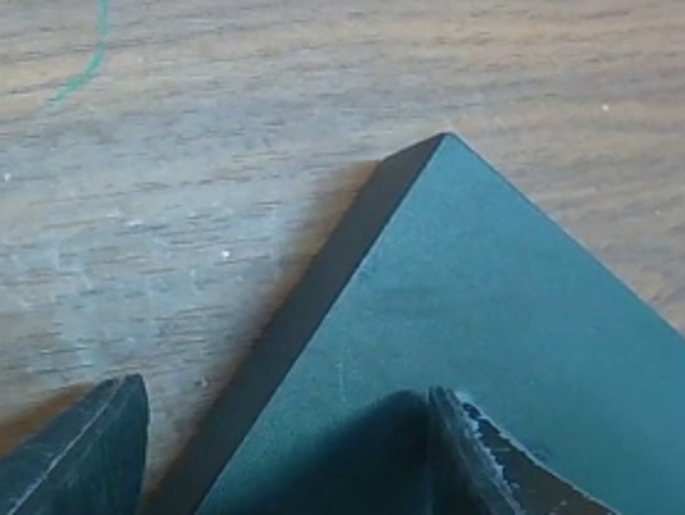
Give me the direct distance from pixel (678, 287) to pixel (60, 129). Report lengths in millimeters.
131 millimeters
Give me the depth of pixel (678, 287). Report lengths in millimeters.
207 millimeters
For this image, determine the depth of pixel (299, 188). Report lengths in millimeters.
175 millimeters
So how far is pixel (299, 188) from pixel (558, 124) in millimeters?
59 millimeters
